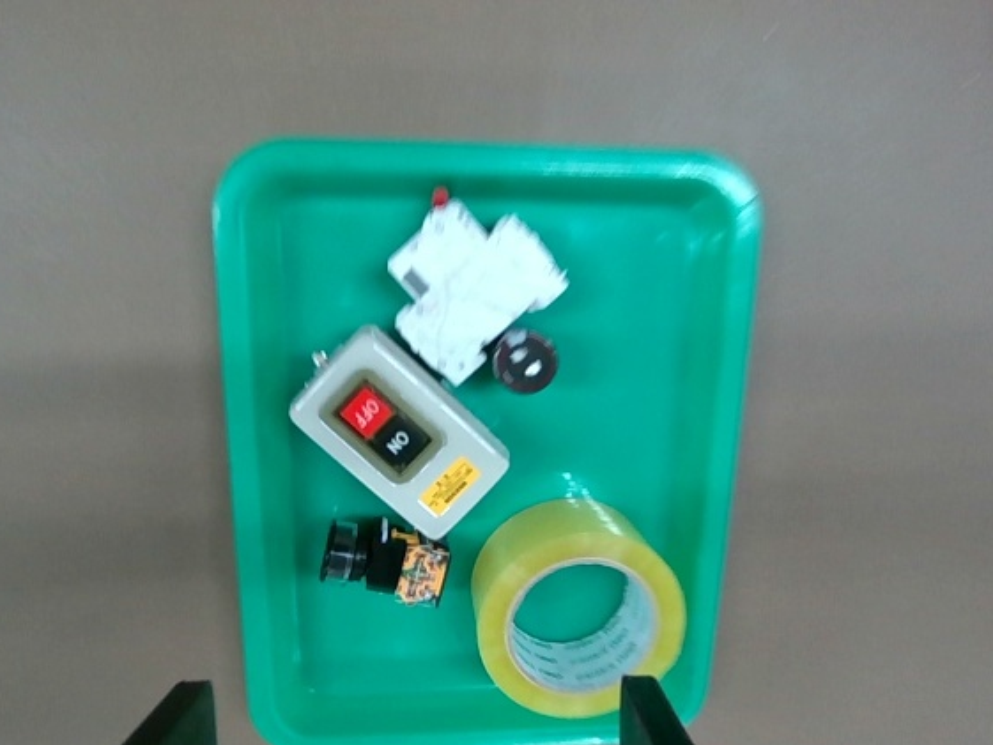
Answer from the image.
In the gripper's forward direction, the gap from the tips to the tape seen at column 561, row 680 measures 209 millimetres.
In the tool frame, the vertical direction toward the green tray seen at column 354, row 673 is down.
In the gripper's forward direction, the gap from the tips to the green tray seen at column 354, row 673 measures 238 millimetres.
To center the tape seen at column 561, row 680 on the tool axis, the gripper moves 64 millimetres to the right and 94 millimetres down.
